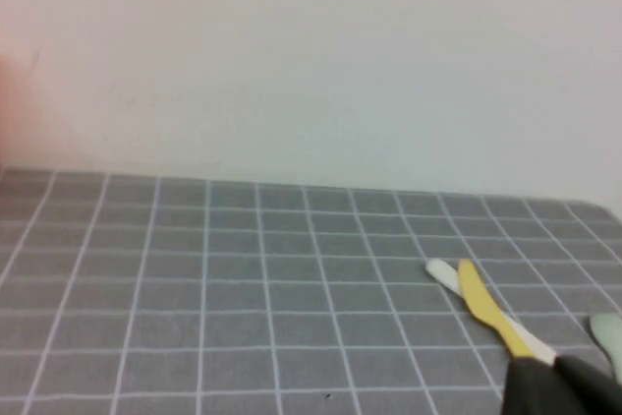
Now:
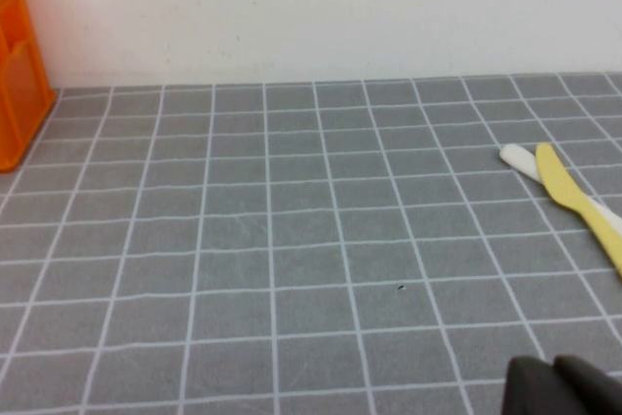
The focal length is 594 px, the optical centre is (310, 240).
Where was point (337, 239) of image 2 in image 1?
[268, 343]
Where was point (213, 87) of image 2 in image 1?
[158, 179]
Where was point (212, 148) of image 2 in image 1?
[151, 241]
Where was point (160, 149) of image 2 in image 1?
[97, 239]
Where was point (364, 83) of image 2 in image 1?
[304, 188]
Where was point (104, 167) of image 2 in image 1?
[36, 254]
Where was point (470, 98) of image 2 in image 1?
[401, 212]
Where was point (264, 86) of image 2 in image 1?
[209, 182]
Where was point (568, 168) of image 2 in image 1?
[487, 285]
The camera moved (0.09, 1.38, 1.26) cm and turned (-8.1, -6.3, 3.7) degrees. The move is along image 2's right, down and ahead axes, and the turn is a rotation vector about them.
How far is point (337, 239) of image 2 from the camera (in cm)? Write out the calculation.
Match in image 1: (268, 343)
Lens distortion: small
Corrected for the turn = (268, 343) rotated by (8.1, 6.3, -3.7) degrees = (338, 258)
Shift in y = 258 - 239 = 19 px
Pixels from centre = 258 - 240 = 18 px
Depth = (focal length * move down - pixels from centre * move ahead) / shift = (594 * 1.38 - 18 * 1.26) / 19 = (819.72 - 22.68) / 19 = 797.04 / 19 = 41.9 cm
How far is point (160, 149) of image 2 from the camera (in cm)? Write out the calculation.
Match in image 1: (97, 239)
Lens distortion: small
Corrected for the turn = (97, 239) rotated by (8.1, 6.3, -3.7) degrees = (164, 167)
Shift in y = 167 - 149 = 18 px
Pixels from centre = 167 - 240 = -73 px
Depth = (focal length * move down - pixels from centre * move ahead) / shift = (594 * 1.38 - (-73) * 1.26) / 18 = (819.72 - (-91.98)) / 18 = 911.7 / 18 = 50.7 cm
